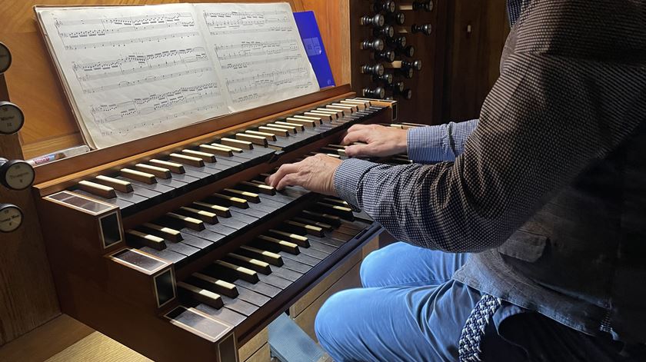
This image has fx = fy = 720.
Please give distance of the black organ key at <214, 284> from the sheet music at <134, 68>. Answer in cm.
around 45.1 cm
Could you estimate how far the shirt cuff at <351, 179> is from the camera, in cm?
around 107.9 cm
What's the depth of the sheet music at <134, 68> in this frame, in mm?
around 1267 mm
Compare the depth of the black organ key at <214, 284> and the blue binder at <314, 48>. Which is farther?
the blue binder
